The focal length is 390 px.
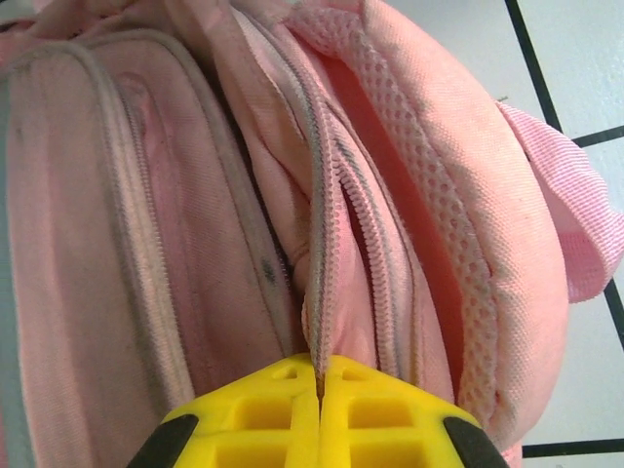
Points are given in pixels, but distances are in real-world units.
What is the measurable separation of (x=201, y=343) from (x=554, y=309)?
3.60 inches

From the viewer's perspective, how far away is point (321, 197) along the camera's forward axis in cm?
8.8

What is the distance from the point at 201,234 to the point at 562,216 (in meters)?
0.112

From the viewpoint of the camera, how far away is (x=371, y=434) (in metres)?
0.060

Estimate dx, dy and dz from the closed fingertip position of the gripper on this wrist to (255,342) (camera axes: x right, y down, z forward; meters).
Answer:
(-0.016, -0.006, 0.009)

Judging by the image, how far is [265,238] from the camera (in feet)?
0.341

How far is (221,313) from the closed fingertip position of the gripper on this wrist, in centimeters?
3.2

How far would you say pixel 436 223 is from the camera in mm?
90

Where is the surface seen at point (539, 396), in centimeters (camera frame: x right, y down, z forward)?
(5.4, 3.8, 8.9)

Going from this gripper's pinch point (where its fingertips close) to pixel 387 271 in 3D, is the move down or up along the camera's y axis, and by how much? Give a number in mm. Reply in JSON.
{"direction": "up", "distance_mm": 26}

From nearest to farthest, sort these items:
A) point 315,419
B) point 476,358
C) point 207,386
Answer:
point 315,419
point 476,358
point 207,386

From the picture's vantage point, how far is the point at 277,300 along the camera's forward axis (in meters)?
0.101

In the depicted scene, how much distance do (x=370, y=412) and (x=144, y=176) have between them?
9.1 centimetres

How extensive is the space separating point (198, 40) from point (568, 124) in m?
0.133

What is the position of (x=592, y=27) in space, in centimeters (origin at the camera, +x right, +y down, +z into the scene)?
(10.4, -7.7, 14.1)

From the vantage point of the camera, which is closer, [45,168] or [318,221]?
[318,221]

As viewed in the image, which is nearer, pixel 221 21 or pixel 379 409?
pixel 379 409

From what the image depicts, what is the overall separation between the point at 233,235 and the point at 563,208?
10.3cm

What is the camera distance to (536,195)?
3.66 inches

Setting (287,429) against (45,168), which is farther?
(45,168)

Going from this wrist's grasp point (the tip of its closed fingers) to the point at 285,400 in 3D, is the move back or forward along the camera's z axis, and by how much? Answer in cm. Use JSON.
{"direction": "back", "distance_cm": 2.3}

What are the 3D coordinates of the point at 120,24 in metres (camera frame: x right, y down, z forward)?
(-0.077, -0.086, 0.155)

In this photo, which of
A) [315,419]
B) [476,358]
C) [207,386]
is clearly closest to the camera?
[315,419]

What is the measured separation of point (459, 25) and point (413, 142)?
0.322 feet

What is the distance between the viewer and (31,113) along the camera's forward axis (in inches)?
5.18

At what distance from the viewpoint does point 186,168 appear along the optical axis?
115mm

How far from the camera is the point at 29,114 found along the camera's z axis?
0.432 ft
